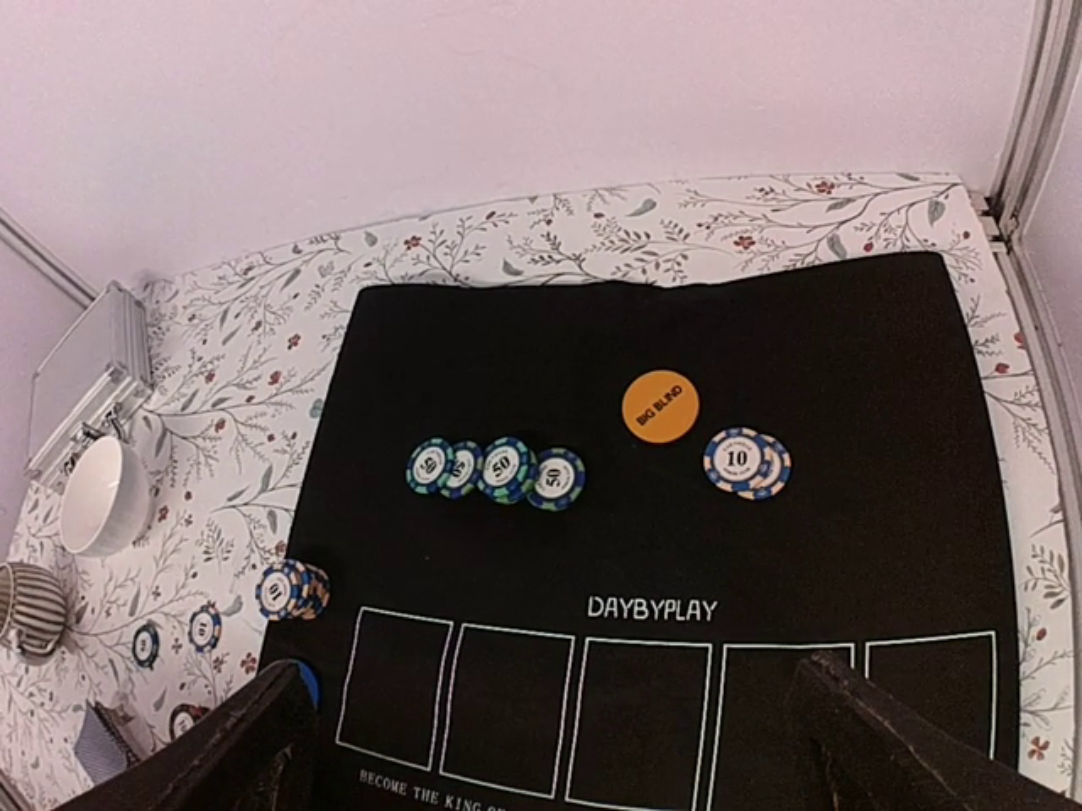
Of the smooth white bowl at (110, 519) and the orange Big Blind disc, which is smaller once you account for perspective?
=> the orange Big Blind disc
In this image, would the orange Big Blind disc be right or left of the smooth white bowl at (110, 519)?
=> right
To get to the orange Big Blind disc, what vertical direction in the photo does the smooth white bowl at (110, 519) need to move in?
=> up
